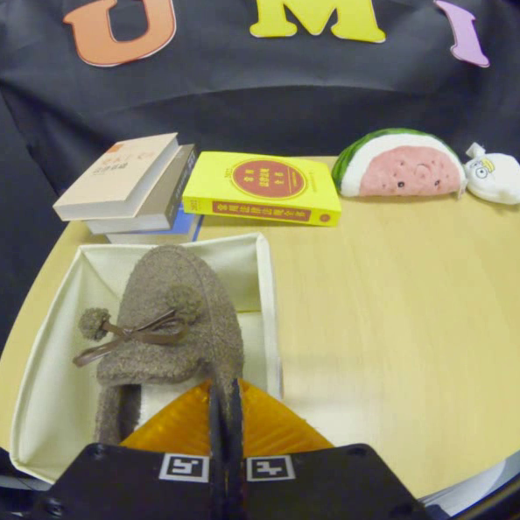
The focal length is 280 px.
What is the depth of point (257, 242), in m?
0.222
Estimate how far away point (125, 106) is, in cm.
63.1
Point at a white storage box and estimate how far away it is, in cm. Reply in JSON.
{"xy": [56, 404], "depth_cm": 16.6}
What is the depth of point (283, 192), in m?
0.464
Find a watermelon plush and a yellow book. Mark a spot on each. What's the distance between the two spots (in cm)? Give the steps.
Watermelon plush: pixel (398, 163), depth ≈ 43.3 cm
Yellow book: pixel (247, 185), depth ≈ 46.8 cm
Difference across the image ≈ 28.8 cm
Depth difference = 46.8 - 43.3 = 3.5 cm
Distance = sqrt(difference across the image^2 + depth difference^2) = sqrt(28.8^2 + 3.5^2) = 29.0 cm
